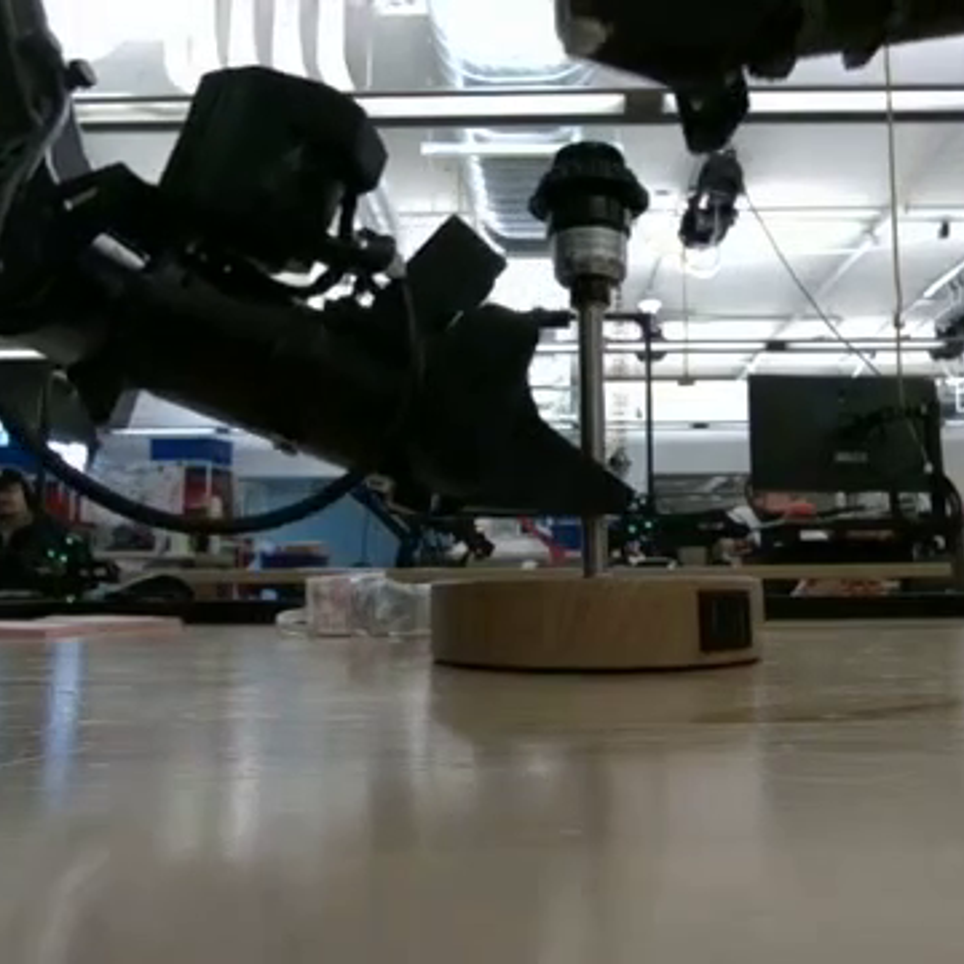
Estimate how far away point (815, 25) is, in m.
0.38
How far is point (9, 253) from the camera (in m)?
0.32
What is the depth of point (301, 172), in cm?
33.1
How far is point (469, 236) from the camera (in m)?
0.35
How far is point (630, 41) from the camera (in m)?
0.40
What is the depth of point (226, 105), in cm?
32.9
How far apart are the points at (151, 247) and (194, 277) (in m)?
0.04
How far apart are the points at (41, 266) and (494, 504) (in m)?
0.19
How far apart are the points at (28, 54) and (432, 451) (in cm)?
25.6
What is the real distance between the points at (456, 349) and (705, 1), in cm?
20.5
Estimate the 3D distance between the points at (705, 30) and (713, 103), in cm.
10.6
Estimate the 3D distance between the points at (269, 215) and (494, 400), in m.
0.12
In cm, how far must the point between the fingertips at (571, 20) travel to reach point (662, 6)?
4.3
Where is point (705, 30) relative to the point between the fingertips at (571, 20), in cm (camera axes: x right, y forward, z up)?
5.7, -1.5, -1.2
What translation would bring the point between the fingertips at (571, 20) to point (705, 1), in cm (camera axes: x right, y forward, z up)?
5.5, -2.4, -0.5
